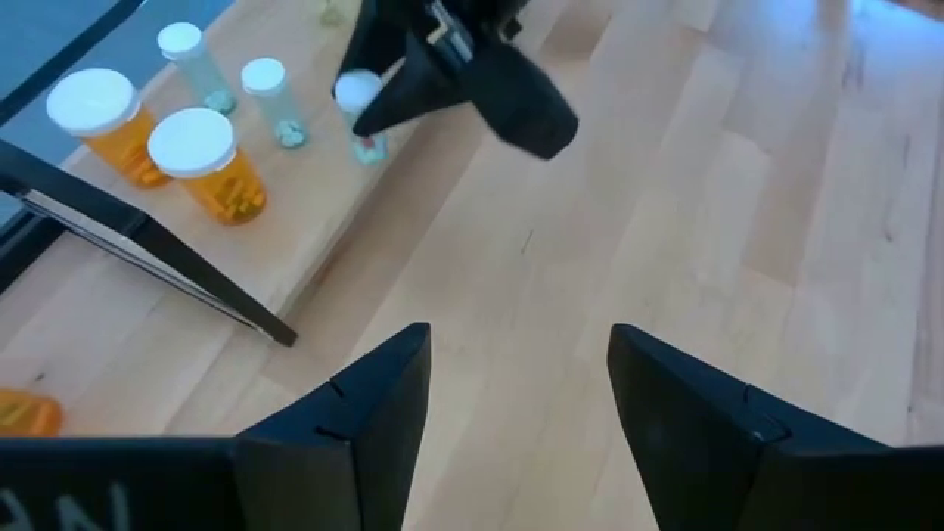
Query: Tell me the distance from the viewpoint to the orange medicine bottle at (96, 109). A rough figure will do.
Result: 27cm
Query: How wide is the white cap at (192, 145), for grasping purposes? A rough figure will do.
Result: 4cm
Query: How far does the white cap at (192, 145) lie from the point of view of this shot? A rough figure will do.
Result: 26cm
